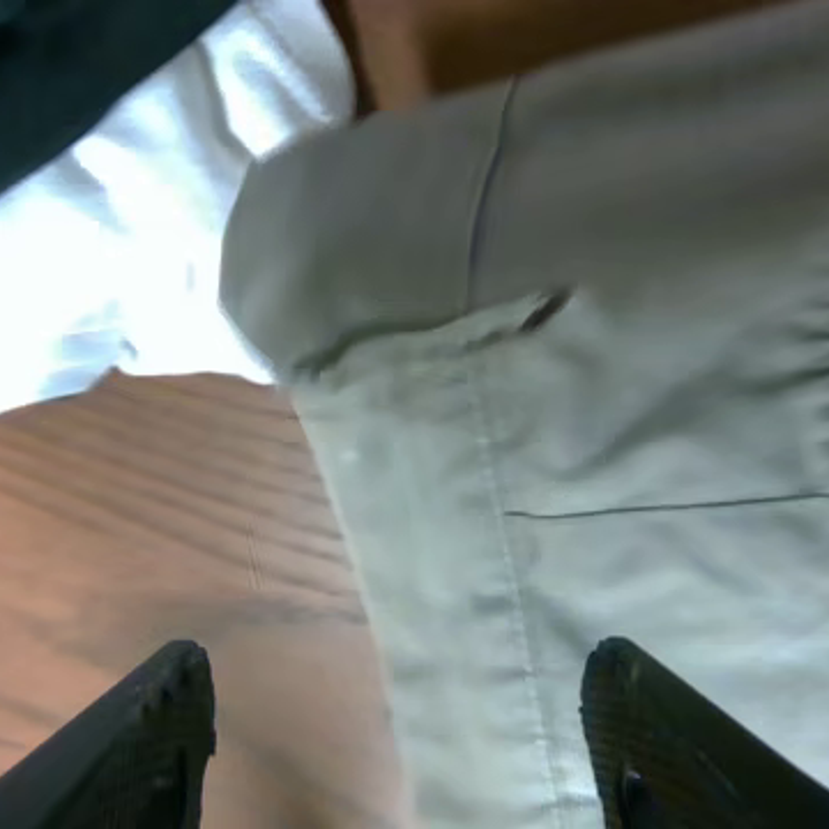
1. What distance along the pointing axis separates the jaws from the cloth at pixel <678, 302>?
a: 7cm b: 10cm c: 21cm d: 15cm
a
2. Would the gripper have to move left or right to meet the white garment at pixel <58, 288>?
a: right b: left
b
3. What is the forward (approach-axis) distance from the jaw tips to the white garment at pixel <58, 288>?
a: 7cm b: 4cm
a
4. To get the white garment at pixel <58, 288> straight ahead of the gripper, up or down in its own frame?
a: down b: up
b
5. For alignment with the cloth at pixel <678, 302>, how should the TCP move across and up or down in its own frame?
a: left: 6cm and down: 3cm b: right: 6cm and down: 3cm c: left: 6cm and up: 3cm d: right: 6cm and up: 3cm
d
